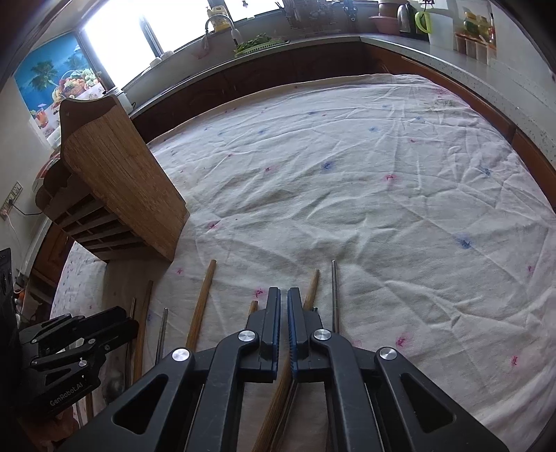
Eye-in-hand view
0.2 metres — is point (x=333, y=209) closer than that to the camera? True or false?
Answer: true
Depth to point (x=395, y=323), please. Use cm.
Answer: 10.1 centimetres
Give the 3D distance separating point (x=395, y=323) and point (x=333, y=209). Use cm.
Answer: 9.2 centimetres
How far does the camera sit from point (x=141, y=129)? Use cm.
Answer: 105.4 centimetres
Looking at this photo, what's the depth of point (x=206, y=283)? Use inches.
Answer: 5.8 inches
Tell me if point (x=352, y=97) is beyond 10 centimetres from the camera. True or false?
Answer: true
